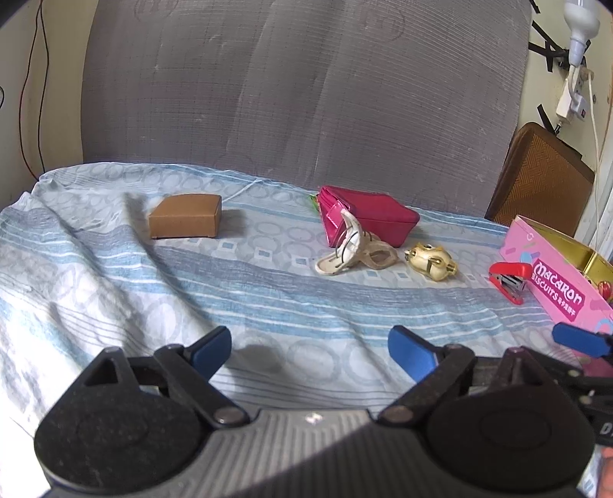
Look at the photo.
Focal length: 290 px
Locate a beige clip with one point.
(354, 251)

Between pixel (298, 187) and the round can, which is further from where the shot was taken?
round can not visible

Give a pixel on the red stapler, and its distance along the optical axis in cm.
(510, 278), 28.4 cm

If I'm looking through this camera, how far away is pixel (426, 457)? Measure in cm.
4.5

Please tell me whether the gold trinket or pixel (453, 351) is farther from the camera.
gold trinket

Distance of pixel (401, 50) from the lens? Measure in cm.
32.5

